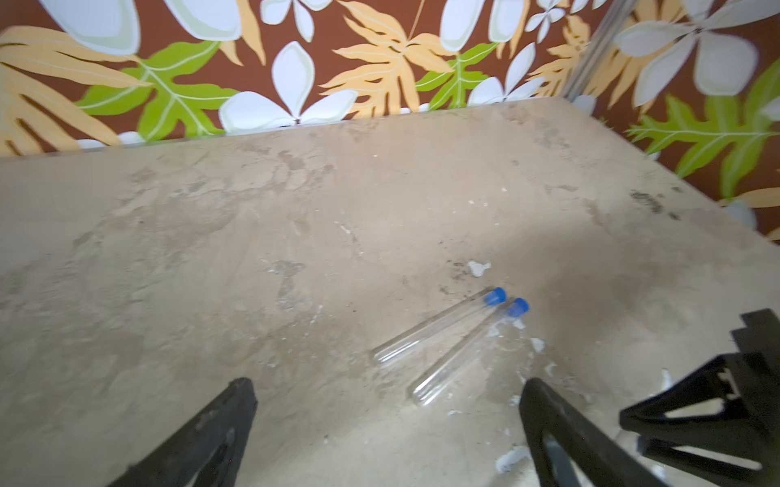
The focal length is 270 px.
Question: How far are the gripper fingertips from the blue stopper @ (494, 297) (centimeters)?
Answer: 23.6

